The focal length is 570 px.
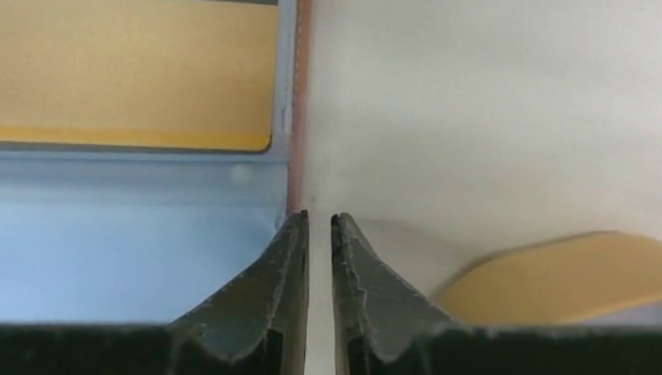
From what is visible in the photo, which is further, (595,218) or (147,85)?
(595,218)

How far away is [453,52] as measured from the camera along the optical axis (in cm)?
15.5

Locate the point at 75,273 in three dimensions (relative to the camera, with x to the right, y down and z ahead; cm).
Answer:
(-6.5, 2.2, 14.6)

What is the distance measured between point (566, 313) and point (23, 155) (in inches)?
5.31

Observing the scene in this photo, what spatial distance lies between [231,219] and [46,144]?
48 mm

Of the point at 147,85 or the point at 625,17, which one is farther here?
the point at 625,17

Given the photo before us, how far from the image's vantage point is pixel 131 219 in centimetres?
14.4

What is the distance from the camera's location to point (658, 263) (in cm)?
15.5

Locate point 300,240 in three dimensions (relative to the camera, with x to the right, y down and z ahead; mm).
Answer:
(-6, 11, 122)

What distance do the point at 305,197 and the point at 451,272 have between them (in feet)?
0.171

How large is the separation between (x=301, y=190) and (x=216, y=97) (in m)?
0.037

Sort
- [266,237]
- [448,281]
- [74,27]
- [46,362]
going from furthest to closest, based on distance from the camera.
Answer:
1. [448,281]
2. [266,237]
3. [74,27]
4. [46,362]

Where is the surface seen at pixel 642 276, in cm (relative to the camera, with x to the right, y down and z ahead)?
(7.9, 2.3, 14.7)

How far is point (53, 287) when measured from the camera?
0.481ft

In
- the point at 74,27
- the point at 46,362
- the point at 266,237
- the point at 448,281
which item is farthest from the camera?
the point at 448,281

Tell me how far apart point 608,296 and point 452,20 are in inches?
3.16

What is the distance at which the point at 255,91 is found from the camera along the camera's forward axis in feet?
0.455

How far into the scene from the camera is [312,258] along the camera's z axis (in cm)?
16.7

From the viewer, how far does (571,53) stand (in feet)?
0.530

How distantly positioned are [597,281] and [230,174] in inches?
3.86

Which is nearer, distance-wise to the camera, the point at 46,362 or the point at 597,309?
the point at 46,362

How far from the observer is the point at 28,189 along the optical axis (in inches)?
5.44

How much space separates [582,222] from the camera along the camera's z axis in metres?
0.179
